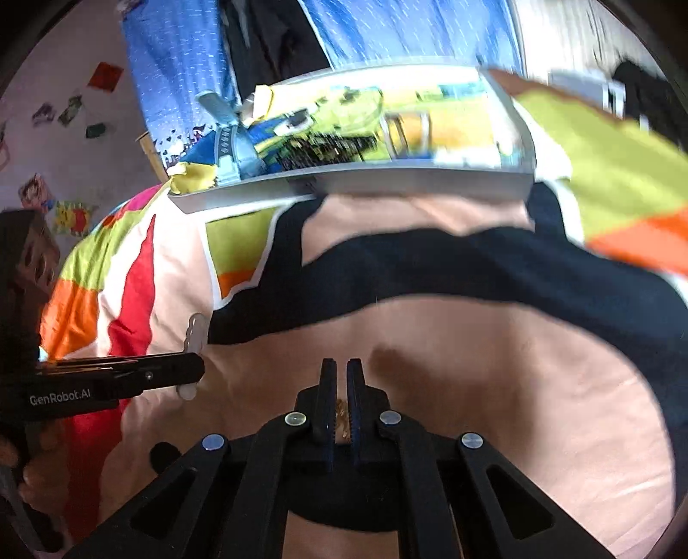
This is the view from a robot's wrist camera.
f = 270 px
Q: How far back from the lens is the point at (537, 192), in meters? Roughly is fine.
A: It's 0.14 m away.
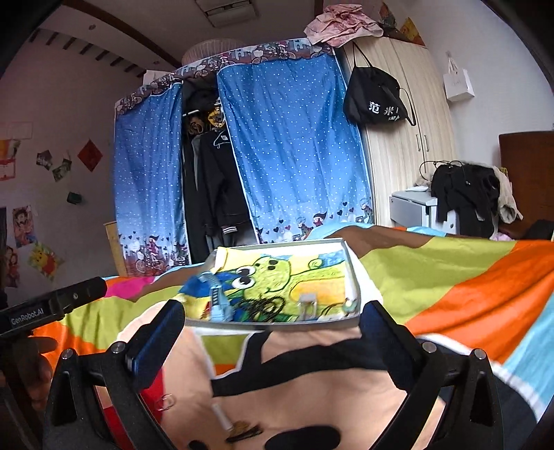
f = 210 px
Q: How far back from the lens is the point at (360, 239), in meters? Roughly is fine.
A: It's 0.53 m away.
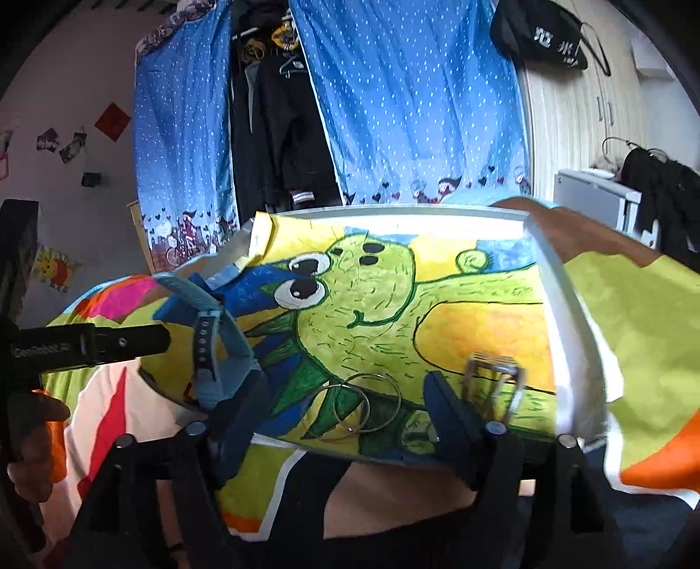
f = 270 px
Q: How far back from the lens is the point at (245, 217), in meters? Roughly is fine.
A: It's 0.95 m away.
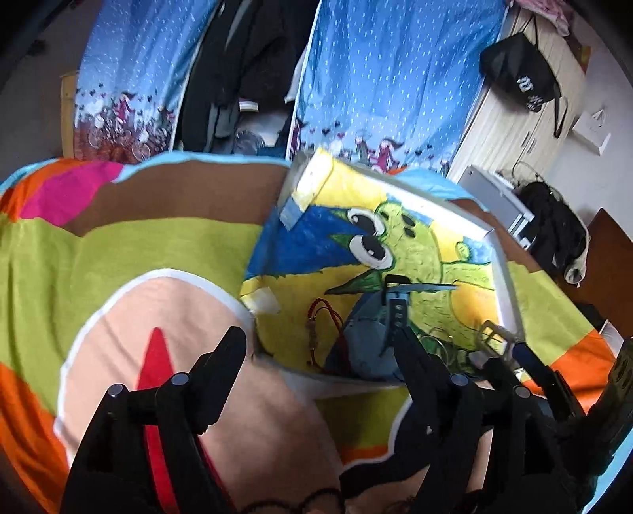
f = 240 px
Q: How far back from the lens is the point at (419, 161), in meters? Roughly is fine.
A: It's 0.77 m away.
